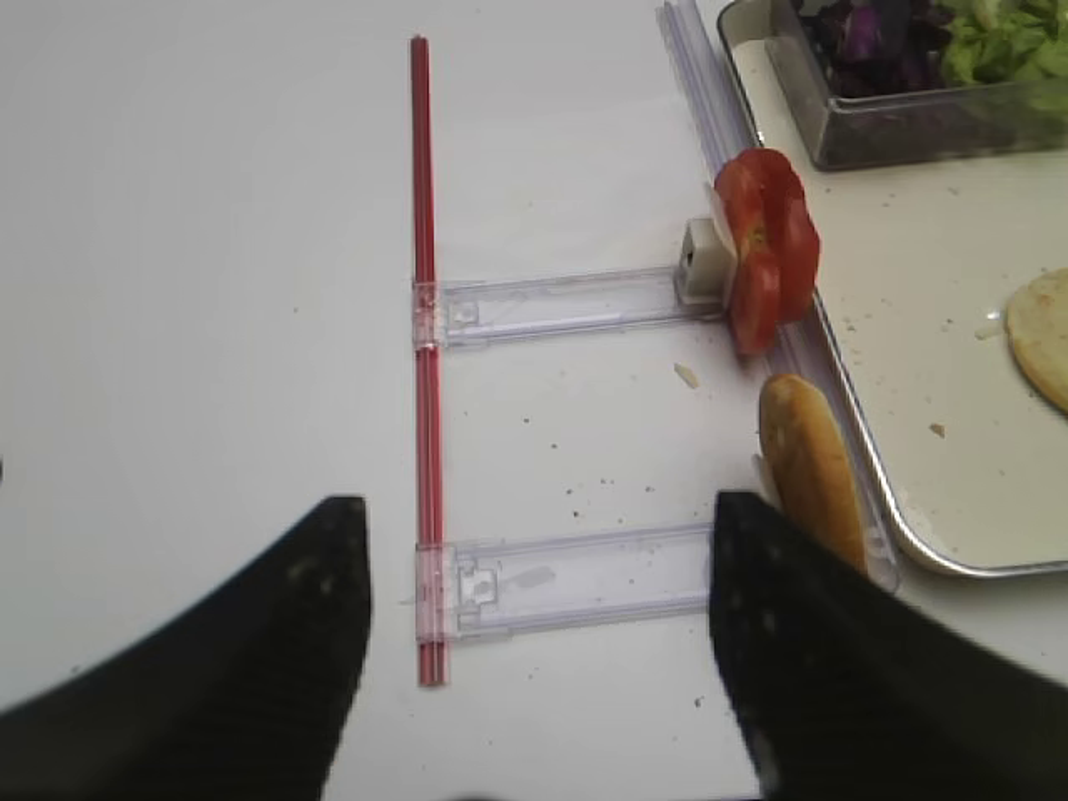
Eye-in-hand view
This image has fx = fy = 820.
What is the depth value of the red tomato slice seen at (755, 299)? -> About 13.7 inches.
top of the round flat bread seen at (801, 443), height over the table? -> About 3.7 inches.
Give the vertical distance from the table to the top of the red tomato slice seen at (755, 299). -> About 2.2 inches.
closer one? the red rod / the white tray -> The red rod.
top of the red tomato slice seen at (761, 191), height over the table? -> About 2.7 inches.
